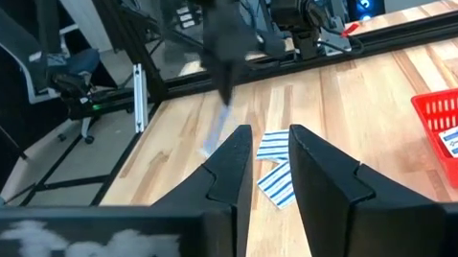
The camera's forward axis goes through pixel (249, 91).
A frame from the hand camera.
1. Determine the vector, in inches, from the camera's origin to the striped packet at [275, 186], with components along x right, y down, z forward.
(1.6, 5.3, 16.7)
